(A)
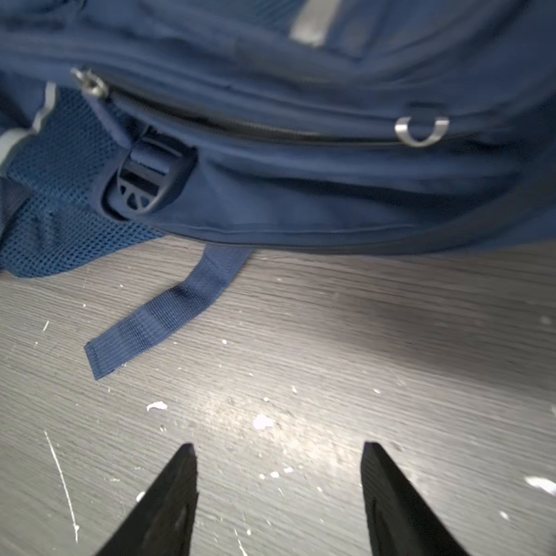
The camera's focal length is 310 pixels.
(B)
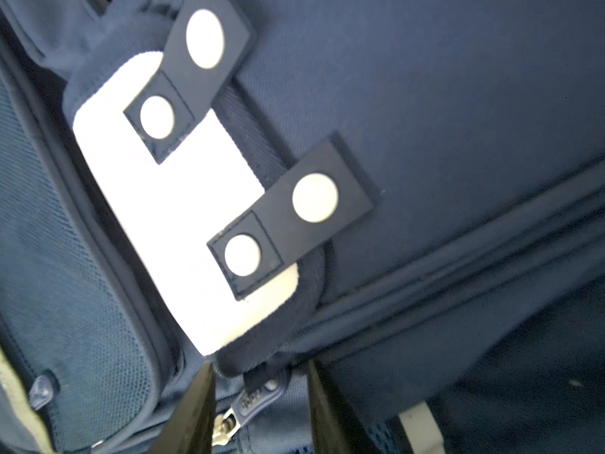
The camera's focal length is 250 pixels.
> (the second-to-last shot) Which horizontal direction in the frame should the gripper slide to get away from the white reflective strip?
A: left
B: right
B
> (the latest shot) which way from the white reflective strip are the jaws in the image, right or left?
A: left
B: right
A
